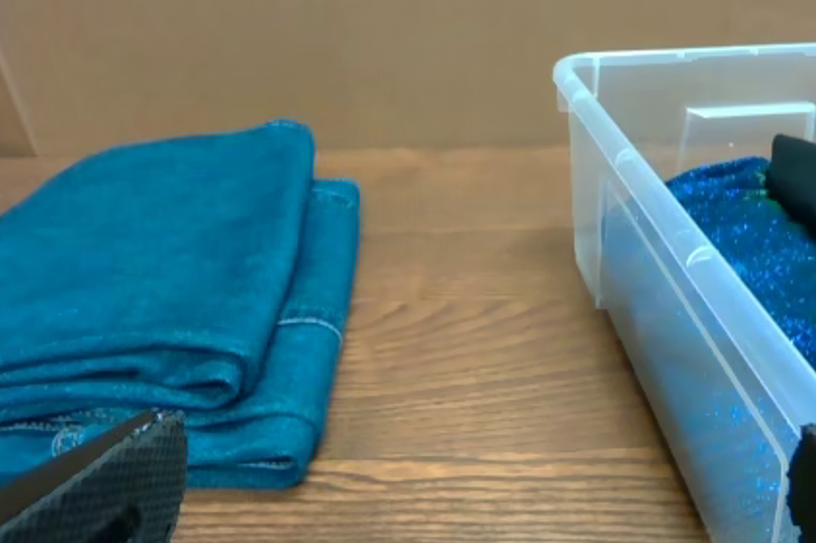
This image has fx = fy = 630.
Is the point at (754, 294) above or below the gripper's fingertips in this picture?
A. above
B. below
A. above
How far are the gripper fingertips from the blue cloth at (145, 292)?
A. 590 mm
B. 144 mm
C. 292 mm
C. 292 mm
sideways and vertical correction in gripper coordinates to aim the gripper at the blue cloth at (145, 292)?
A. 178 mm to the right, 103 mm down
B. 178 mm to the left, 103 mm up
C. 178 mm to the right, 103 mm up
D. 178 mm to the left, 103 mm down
D. 178 mm to the left, 103 mm down
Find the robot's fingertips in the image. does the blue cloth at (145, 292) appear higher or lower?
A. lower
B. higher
B. higher
